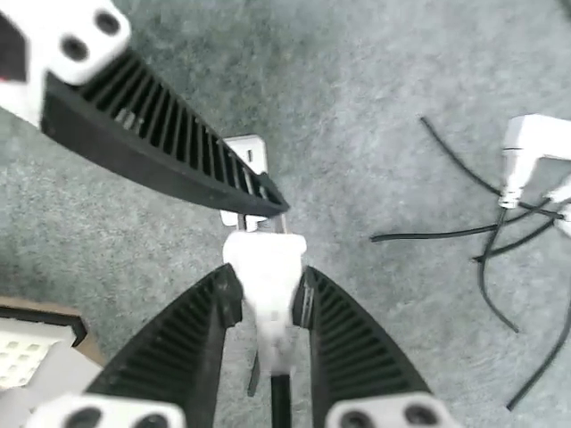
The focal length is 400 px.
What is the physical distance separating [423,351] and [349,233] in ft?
0.39

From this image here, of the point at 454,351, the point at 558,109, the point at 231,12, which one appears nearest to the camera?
the point at 231,12

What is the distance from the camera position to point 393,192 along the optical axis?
0.27m

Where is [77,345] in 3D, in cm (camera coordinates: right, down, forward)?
(-13.6, 8.2, 25.3)

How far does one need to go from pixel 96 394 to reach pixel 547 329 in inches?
14.15

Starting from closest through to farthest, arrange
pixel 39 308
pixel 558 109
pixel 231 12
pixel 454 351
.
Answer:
pixel 231 12 < pixel 39 308 < pixel 558 109 < pixel 454 351

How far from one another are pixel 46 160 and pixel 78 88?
0.16 meters

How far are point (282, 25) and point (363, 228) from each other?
13.6 centimetres

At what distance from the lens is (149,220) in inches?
9.61

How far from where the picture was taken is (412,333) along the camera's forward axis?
1.002 ft

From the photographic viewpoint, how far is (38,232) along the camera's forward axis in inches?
9.21

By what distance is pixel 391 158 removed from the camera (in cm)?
26.2

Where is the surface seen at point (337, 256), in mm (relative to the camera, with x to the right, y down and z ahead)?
(30, 29, 275)

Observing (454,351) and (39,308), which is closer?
(39,308)

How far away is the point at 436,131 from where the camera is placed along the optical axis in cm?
26.3

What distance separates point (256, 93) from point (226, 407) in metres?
0.22

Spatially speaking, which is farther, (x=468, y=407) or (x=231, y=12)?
(x=468, y=407)

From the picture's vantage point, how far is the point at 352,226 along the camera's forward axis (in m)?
0.27

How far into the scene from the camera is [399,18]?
0.778 feet

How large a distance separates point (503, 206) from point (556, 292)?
113mm

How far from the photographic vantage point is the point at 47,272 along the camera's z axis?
0.24 metres

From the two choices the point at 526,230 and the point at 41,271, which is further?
the point at 526,230

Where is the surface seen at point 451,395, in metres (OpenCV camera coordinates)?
(0.130, 0.149, 0.331)
